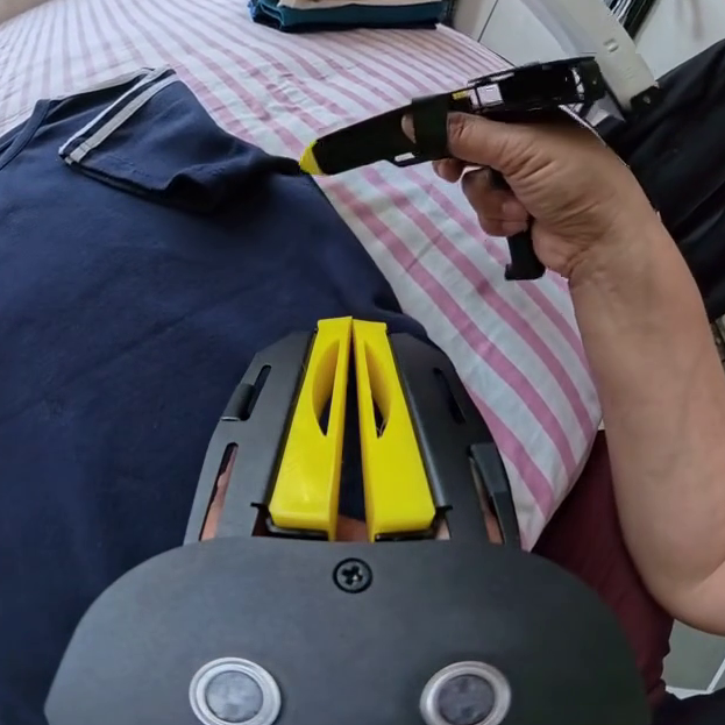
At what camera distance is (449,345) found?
32.0 cm

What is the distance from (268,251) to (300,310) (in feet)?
0.233

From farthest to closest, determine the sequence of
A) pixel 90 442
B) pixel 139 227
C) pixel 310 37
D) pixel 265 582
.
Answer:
pixel 310 37 → pixel 139 227 → pixel 90 442 → pixel 265 582

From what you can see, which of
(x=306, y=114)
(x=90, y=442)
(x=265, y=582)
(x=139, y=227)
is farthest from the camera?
(x=306, y=114)

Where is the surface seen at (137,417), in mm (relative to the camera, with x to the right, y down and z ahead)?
(-177, 48, 223)

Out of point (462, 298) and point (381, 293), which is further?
point (462, 298)

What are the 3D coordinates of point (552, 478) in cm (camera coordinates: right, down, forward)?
(18.8, 11.9, 28.9)

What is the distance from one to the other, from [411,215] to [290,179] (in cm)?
14.9

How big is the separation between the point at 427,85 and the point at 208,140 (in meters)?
0.453

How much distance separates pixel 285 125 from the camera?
372 mm

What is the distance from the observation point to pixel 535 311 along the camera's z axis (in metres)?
0.346

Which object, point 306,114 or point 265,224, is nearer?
point 265,224

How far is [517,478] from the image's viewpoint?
0.281 metres

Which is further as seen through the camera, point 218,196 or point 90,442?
point 218,196

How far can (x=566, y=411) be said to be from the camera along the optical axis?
0.314 m

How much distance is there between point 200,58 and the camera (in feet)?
1.318

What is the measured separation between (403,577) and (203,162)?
1.333 feet

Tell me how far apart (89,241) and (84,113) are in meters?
0.297

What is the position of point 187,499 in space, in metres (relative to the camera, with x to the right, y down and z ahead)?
(-0.127, 0.105, 0.213)

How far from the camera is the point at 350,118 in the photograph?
0.401 metres

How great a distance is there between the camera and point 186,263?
0.905 ft

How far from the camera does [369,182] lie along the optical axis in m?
0.369

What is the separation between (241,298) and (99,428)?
0.552 ft
